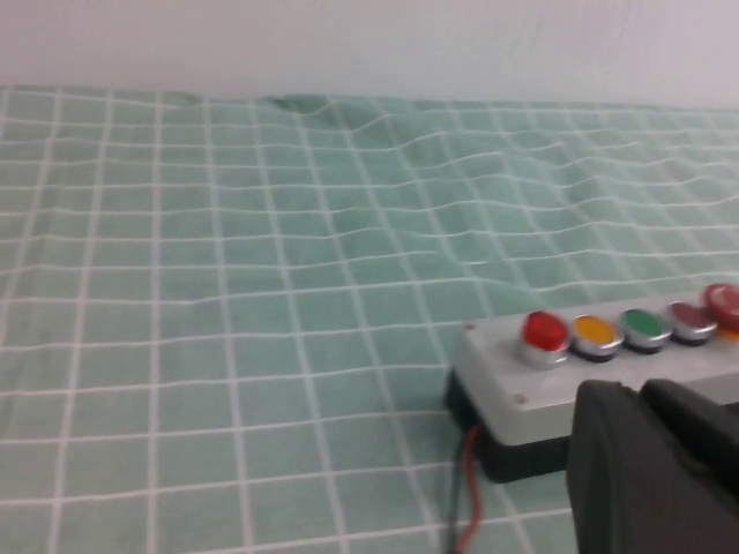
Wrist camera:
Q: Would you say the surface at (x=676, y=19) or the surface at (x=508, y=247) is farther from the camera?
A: The surface at (x=676, y=19).
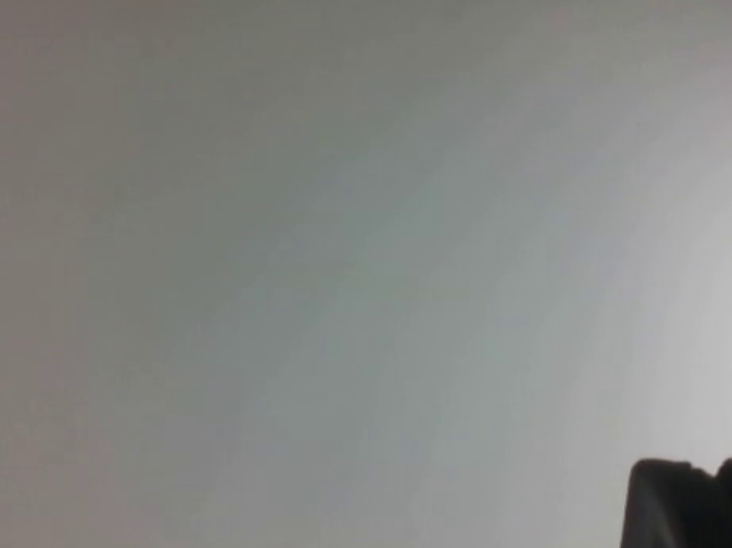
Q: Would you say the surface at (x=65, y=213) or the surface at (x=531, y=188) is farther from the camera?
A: The surface at (x=531, y=188).
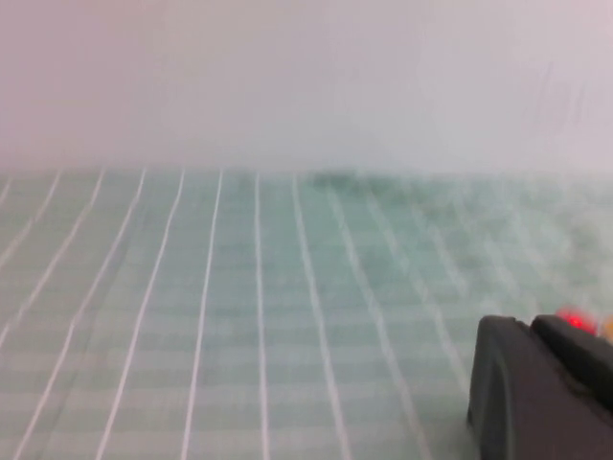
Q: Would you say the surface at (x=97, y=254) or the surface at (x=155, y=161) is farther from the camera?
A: The surface at (x=155, y=161).
